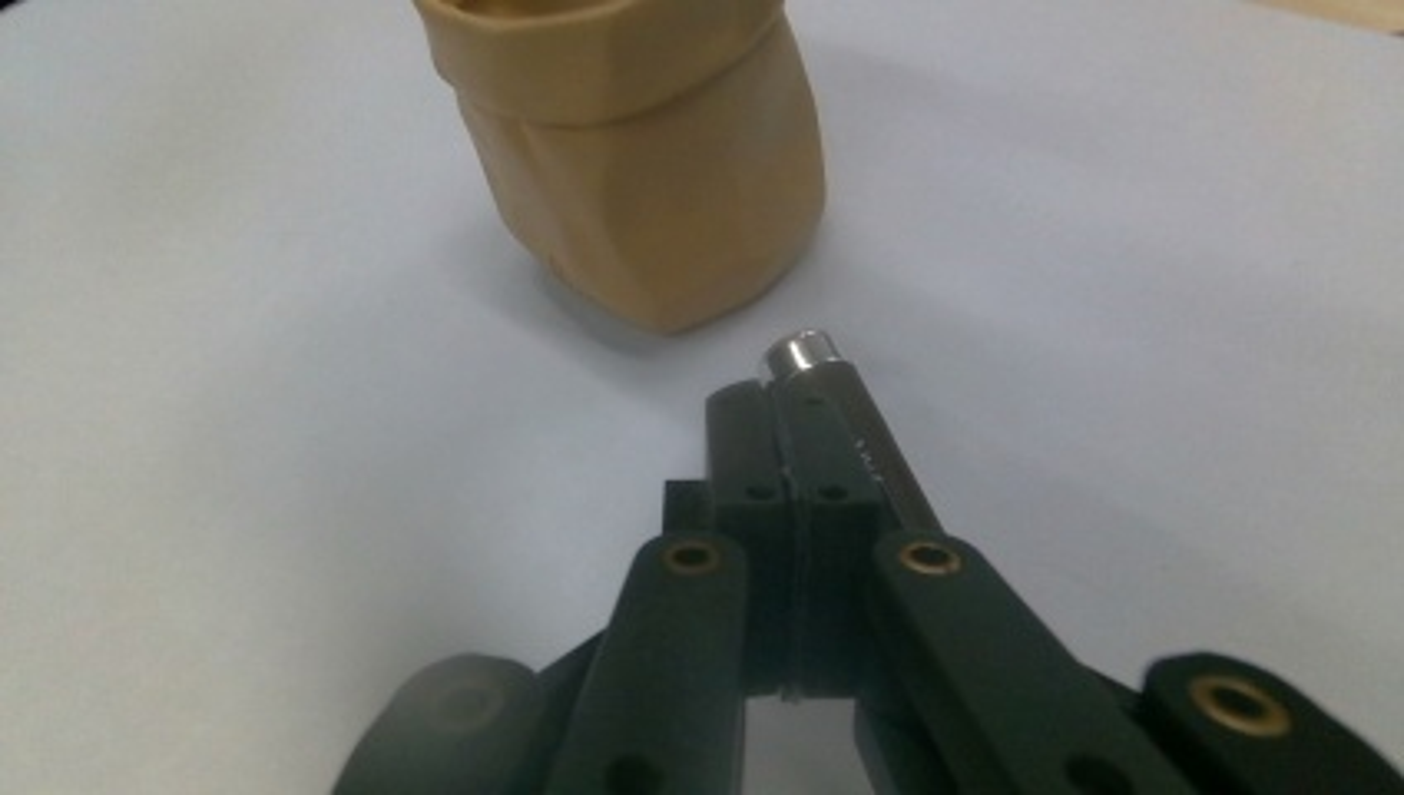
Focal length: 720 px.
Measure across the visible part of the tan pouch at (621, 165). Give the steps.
Real size ≈ 7.3 cm
Endpoints: (485, 165), (819, 165)
Size in pixels = 819 − 485 = 334 px
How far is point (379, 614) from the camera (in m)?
0.149
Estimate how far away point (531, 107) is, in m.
0.128
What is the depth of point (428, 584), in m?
0.151
